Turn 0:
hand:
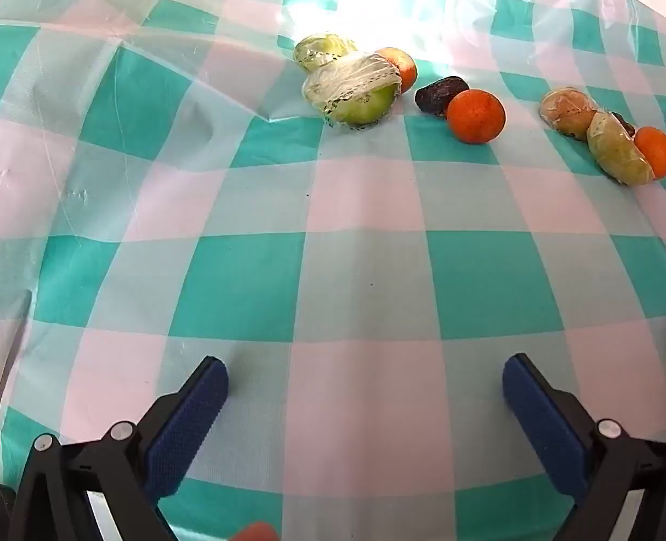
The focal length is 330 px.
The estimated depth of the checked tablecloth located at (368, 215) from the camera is 16.0 cm.
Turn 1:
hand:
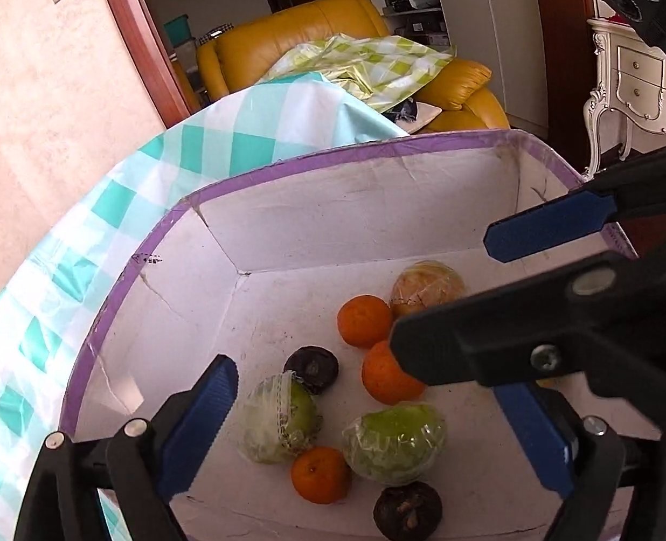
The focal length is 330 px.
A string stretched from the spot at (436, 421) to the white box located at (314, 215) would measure 20.0 cm.
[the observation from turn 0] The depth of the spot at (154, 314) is 13.6 cm.
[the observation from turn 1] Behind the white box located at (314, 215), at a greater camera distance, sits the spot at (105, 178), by 9.3 cm.
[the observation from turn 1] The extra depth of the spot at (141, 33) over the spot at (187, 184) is 9.3 cm.
